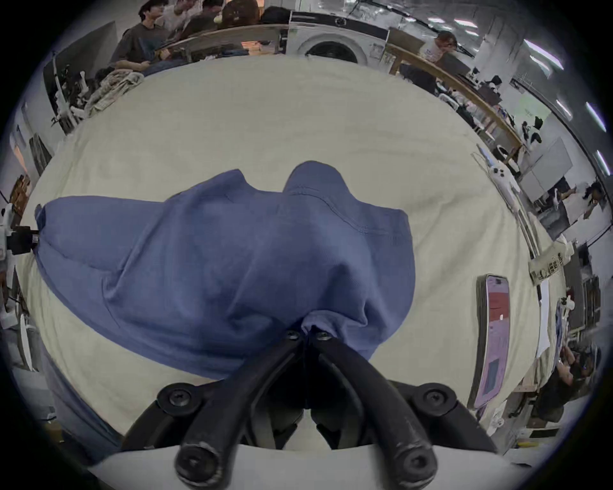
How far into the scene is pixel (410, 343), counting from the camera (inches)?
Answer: ~4.4 in
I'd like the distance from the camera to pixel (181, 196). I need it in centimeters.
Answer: ~12.9 cm
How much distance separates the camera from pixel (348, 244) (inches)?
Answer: ~5.0 in
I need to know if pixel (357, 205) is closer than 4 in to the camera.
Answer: No
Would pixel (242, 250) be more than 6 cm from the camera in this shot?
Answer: Yes
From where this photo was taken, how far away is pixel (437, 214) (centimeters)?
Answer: ~16.4 cm
